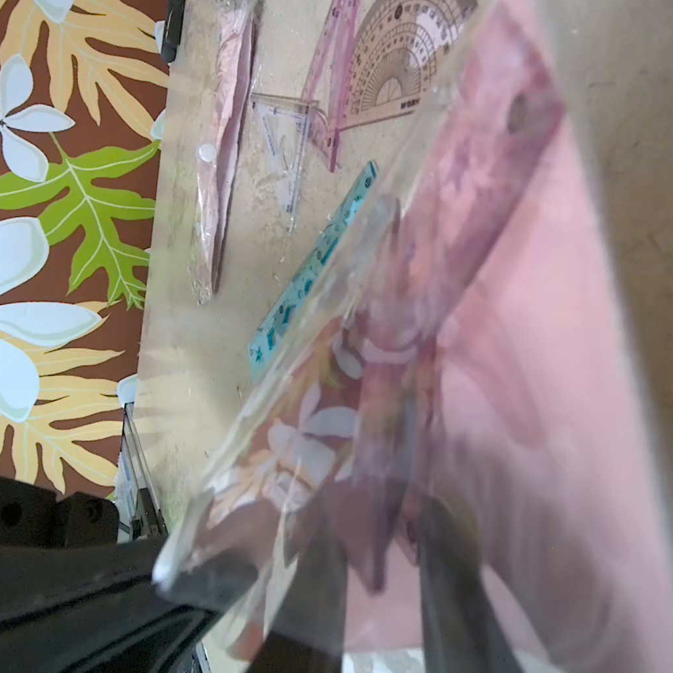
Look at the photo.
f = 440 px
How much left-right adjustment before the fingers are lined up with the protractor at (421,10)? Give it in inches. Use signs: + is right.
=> 0.6
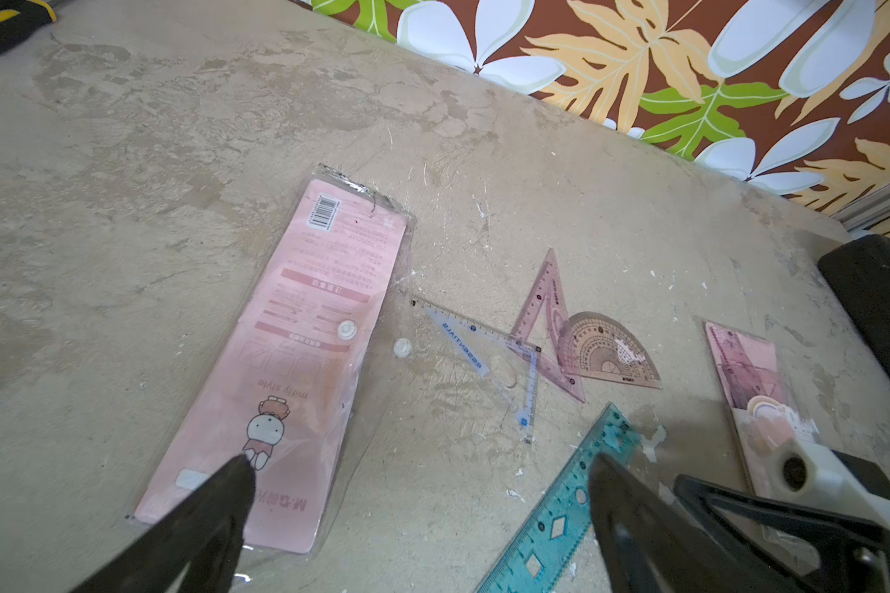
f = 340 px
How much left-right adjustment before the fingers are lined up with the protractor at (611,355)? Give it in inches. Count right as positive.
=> 6.1
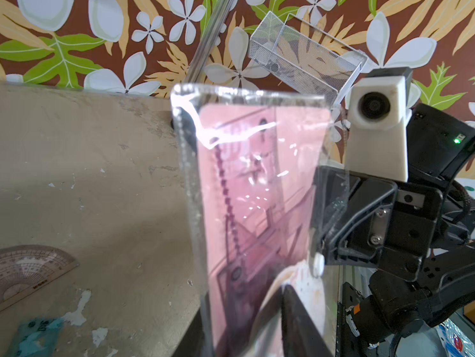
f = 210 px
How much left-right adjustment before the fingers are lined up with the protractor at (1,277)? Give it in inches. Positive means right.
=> -9.4
